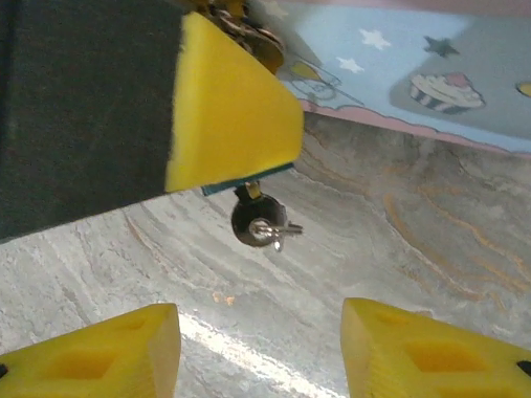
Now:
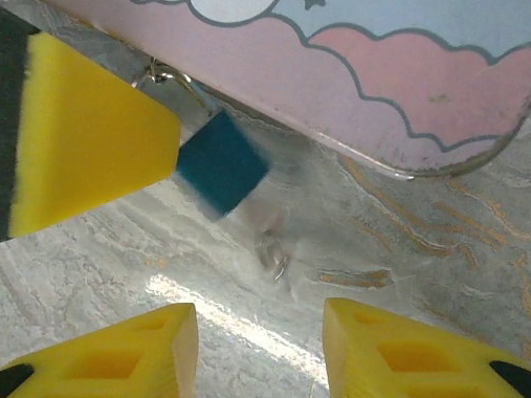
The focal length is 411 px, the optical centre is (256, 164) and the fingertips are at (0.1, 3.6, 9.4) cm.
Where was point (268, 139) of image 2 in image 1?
[326, 198]
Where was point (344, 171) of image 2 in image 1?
[391, 227]
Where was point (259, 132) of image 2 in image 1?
[318, 192]
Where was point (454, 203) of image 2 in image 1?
[484, 257]
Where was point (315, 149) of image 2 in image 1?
[367, 208]
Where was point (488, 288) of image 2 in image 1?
[514, 328]
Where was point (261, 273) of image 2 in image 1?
[319, 311]
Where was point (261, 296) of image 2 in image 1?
[319, 331]
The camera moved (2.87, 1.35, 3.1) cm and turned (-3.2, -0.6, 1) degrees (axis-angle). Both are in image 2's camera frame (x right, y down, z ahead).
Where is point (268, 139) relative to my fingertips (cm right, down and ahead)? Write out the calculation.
In image 1: (326, 198)
Lens distortion: small
Without the rotation = (326, 198) rotated by (3.2, 0.6, -1) degrees = (331, 174)
Disparity in x = 331 - 268 = 63 px
Pixels from centre = 331 - 256 = 75 px
Depth = (focal length × move right - pixels from centre × move ahead) / disparity = (411 × 2.87 - 75 × 3.1) / 63 = (1179.57 - 232.5) / 63 = 947.07 / 63 = 15.0 cm
Right of the camera = (x - centre x) × depth / focal length = (268 - 256) × 15.0 / 411 = 0.4 cm
Down from the camera = (y - centre y) × depth / focal length = (139 - 164) × 15.0 / 411 = -0.9 cm
Offset = (right, down, depth) - fingertips = (0.4, -0.9, 15.0) - (0.1, 3.6, 9.4) = (0.3, -4.5, 5.6) cm
Between the fingers? no
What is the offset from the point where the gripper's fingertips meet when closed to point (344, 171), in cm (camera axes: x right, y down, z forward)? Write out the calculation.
In image 1: (391, 227)
Lens distortion: small
Without the rotation = (391, 227) rotated by (3.2, 0.6, -1) degrees = (396, 201)
Disparity in x = 396 - 344 = 52 px
Pixels from centre = 396 - 256 = 140 px
Depth = (focal length × move right - pixels from centre × move ahead) / disparity = (411 × 2.87 - 140 × 3.1) / 52 = (1179.57 - 434) / 52 = 745.57 / 52 = 14.3 cm
Right of the camera = (x - centre x) × depth / focal length = (344 - 256) × 14.3 / 411 = 3.1 cm
Down from the camera = (y - centre y) × depth / focal length = (171 - 164) × 14.3 / 411 = 0.2 cm
Offset = (right, down, depth) - fingertips = (3.1, 0.2, 14.3) - (0.1, 3.6, 9.4) = (3.0, -3.4, 4.9) cm
Between the fingers? no
